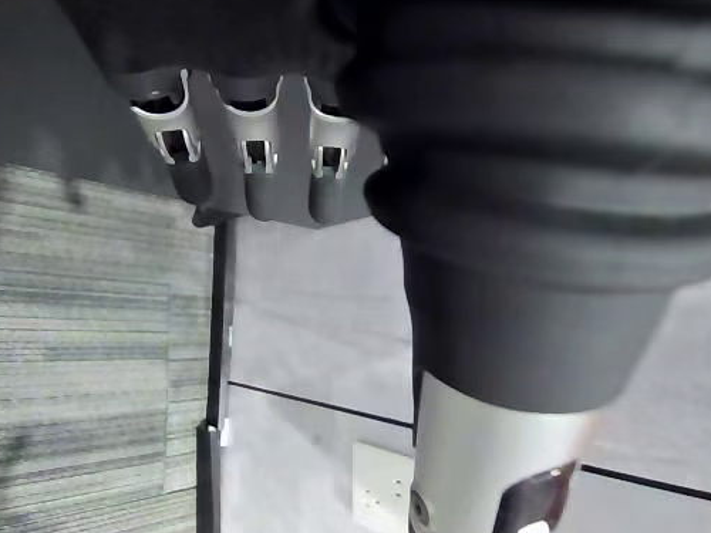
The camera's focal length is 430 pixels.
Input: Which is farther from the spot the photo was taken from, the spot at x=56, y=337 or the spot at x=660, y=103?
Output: the spot at x=56, y=337
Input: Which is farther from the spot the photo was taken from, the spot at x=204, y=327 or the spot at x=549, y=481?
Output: the spot at x=204, y=327
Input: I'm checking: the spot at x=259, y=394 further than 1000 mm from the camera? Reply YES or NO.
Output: NO
